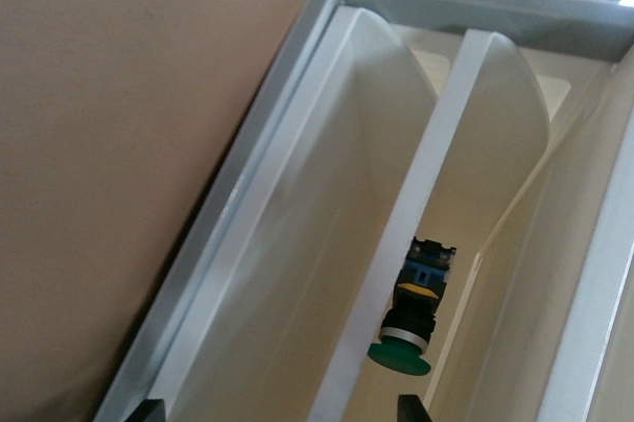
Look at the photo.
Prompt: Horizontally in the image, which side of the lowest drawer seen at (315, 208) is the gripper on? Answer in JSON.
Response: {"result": "left"}

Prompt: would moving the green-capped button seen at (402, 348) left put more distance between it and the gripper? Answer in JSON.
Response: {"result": false}

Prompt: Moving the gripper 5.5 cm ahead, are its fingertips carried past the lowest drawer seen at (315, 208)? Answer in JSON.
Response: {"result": false}

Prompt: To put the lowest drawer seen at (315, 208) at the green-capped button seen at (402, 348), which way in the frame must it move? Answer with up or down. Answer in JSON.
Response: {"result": "down"}

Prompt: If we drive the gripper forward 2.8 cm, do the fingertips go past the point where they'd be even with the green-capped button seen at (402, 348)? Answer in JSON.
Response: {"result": false}

